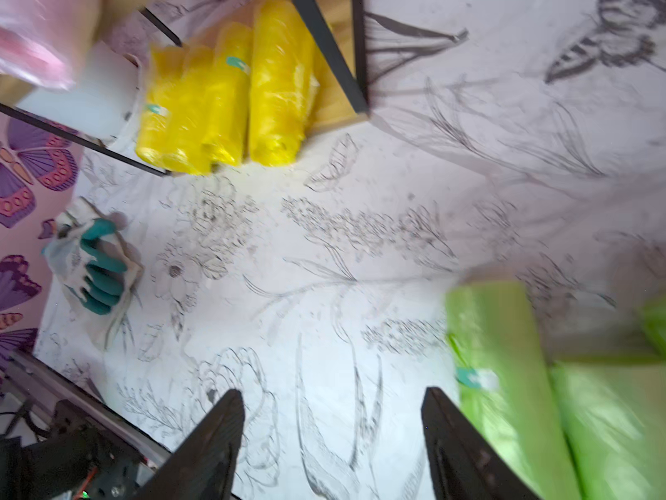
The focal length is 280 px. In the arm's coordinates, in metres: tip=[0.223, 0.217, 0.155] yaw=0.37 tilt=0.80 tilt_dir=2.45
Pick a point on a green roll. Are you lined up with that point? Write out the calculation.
Green roll: at (509, 408)
Going straight down, the gripper lands at: (416, 350)
Offset right in the picture ~ 0.058 m
Offset up in the picture ~ -0.021 m
Picture right, in the arm's axes = (cos(yaw), sin(yaw)) = (cos(0.37), sin(0.37)) = (0.932, 0.362)
Picture up, in the arm's axes = (-sin(yaw), cos(yaw)) = (-0.362, 0.932)
Move = offset right * picture right + offset up * picture up = 0.058 * (0.932, 0.362) + (-0.021) * (-0.362, 0.932) = (0.062, 0.001) m
Goal = tip + move = (0.223, 0.217) + (0.062, 0.001) = (0.285, 0.218) m
Length of the move = sqrt(0.062**2 + 0.001**2) = 0.062 m
Lined up (within 0.02 m)? 0.062 >= 0.02, so no
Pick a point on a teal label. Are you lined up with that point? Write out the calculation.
Teal label: at (234, 61)
Going straight down, the gripper lands at: (416, 350)
Offset right in the picture ~ -0.164 m
Offset up in the picture ~ 0.271 m
Picture right, in the arm's axes = (cos(yaw), sin(yaw)) = (cos(0.37), sin(0.37)) = (0.932, 0.362)
Picture up, in the arm's axes = (-sin(yaw), cos(yaw)) = (-0.362, 0.932)
Move = offset right * picture right + offset up * picture up = -0.164 * (0.932, 0.362) + 0.271 * (-0.362, 0.932) = (-0.251, 0.193) m
Goal = tip + move = (0.223, 0.217) + (-0.251, 0.193) = (-0.028, 0.410) m
Length of the move = sqrt((-0.251)**2 + 0.193**2) = 0.317 m
Lined up (within 0.02 m)? 0.317 >= 0.02, so no
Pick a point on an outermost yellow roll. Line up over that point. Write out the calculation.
Outermost yellow roll: at (282, 92)
Going straight down, the gripper lands at: (416, 350)
Offset right in the picture ~ -0.097 m
Offset up in the picture ~ 0.209 m
Picture right, in the arm's axes = (cos(yaw), sin(yaw)) = (cos(0.37), sin(0.37)) = (0.932, 0.362)
Picture up, in the arm's axes = (-sin(yaw), cos(yaw)) = (-0.362, 0.932)
Move = offset right * picture right + offset up * picture up = -0.097 * (0.932, 0.362) + 0.209 * (-0.362, 0.932) = (-0.166, 0.160) m
Goal = tip + move = (0.223, 0.217) + (-0.166, 0.160) = (0.057, 0.377) m
Length of the move = sqrt((-0.166)**2 + 0.160**2) = 0.231 m
Lined up already (within 0.02 m)? 0.231 >= 0.02, so no
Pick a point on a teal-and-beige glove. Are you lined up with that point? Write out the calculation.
Teal-and-beige glove: at (87, 271)
Going straight down, the gripper lands at: (416, 350)
Offset right in the picture ~ -0.431 m
Offset up in the picture ~ 0.074 m
Picture right, in the arm's axes = (cos(yaw), sin(yaw)) = (cos(0.37), sin(0.37)) = (0.932, 0.362)
Picture up, in the arm's axes = (-sin(yaw), cos(yaw)) = (-0.362, 0.932)
Move = offset right * picture right + offset up * picture up = -0.431 * (0.932, 0.362) + 0.074 * (-0.362, 0.932) = (-0.428, -0.087) m
Goal = tip + move = (0.223, 0.217) + (-0.428, -0.087) = (-0.205, 0.130) m
Length of the move = sqrt((-0.428)**2 + (-0.087)**2) = 0.437 m
Lined up (within 0.02 m)? 0.437 >= 0.02, so no
